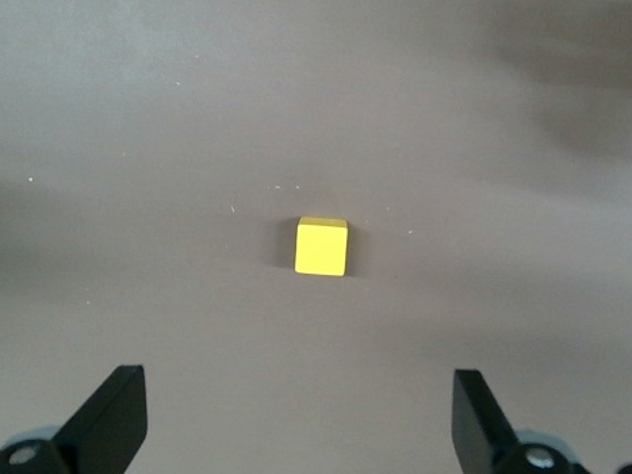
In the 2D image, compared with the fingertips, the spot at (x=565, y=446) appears lower.
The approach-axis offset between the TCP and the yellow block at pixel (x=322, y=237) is 0.352 metres.
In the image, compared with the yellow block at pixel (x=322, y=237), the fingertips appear lower.
